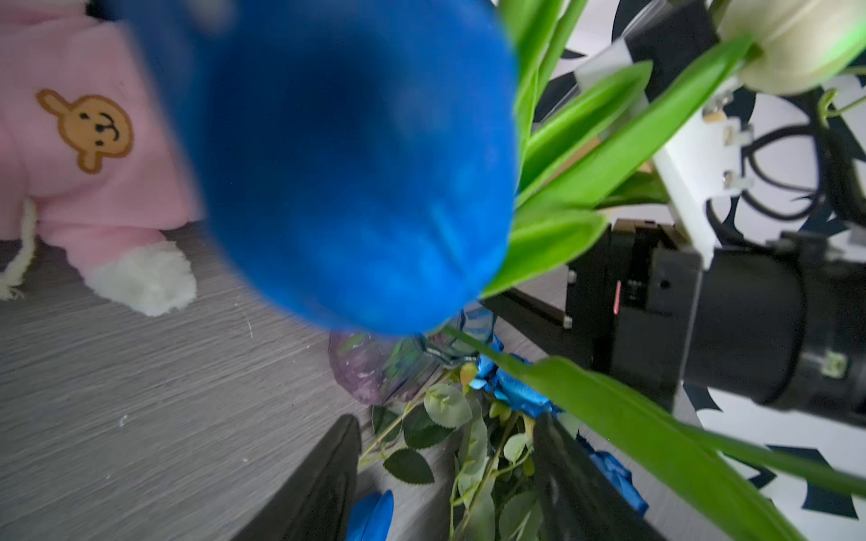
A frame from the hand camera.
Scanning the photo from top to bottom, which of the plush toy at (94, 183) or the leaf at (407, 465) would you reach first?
the plush toy

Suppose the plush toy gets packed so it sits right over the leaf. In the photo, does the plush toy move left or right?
right

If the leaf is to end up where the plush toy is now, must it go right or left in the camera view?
left

